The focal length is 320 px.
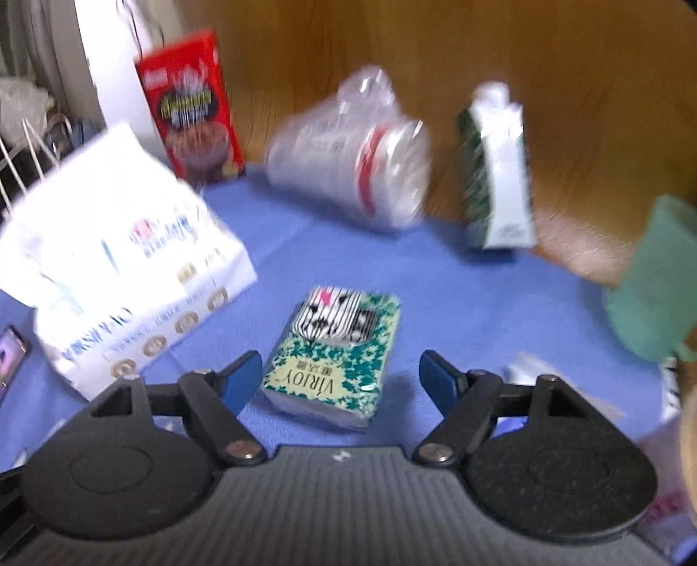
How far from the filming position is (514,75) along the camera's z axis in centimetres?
20.9

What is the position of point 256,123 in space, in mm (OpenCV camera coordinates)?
(-120, -227, 427)

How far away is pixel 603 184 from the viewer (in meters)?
0.212

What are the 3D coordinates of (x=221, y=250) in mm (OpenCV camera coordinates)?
(-75, -18, 199)

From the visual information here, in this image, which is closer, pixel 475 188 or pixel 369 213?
pixel 475 188

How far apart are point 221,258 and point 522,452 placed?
0.191 m

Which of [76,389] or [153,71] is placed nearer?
[76,389]

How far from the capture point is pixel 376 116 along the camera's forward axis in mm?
259

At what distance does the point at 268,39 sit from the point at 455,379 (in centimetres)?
42.7

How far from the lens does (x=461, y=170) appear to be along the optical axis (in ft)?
0.829

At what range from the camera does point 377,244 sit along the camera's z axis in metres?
0.259

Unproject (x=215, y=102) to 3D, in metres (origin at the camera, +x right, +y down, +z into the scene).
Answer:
(-0.134, -0.192, 0.297)

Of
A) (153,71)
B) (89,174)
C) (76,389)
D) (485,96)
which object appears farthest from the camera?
(153,71)

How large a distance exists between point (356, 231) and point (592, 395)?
221 millimetres

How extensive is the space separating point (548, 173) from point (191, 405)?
32.0cm

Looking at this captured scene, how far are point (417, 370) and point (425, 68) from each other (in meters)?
0.271

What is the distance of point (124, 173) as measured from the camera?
0.183 m

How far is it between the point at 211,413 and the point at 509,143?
0.258m

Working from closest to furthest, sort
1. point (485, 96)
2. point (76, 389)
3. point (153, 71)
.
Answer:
1. point (76, 389)
2. point (485, 96)
3. point (153, 71)

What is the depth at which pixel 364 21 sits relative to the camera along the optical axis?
0.252 meters

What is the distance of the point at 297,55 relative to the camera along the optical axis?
324 mm

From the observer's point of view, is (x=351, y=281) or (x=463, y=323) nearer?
(x=463, y=323)

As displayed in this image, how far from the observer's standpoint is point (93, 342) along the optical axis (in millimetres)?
148
